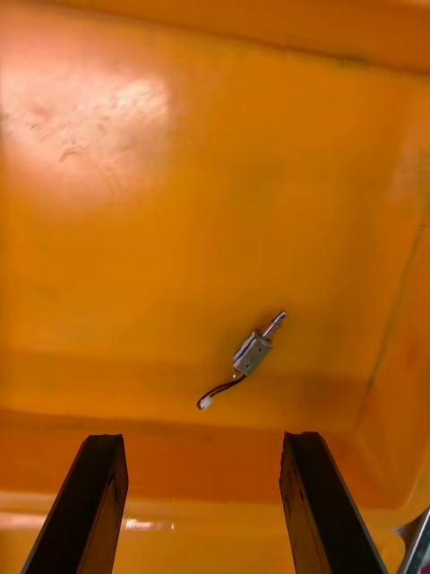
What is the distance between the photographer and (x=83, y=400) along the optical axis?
26.9cm

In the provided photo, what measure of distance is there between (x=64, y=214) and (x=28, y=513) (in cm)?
19.0

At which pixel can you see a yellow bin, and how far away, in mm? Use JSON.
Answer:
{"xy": [107, 225], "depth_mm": 230}

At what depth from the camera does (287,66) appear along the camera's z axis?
20.8 cm

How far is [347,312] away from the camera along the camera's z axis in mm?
259

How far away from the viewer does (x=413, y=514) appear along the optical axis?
0.767 ft

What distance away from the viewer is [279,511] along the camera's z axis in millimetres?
228

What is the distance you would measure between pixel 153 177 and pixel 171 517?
21.8cm

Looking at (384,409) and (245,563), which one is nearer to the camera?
(384,409)

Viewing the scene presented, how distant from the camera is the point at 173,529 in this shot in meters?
0.228

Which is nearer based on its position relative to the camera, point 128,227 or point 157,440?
point 128,227

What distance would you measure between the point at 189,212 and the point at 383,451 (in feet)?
0.737

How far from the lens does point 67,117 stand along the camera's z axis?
0.685ft

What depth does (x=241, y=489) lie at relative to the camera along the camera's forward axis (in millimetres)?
235

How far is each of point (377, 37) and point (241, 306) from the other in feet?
0.570

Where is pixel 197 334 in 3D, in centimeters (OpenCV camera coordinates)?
(-0.7, 4.1, 25.7)

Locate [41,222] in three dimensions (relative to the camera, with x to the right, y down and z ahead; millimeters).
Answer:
(-107, -36, 227)
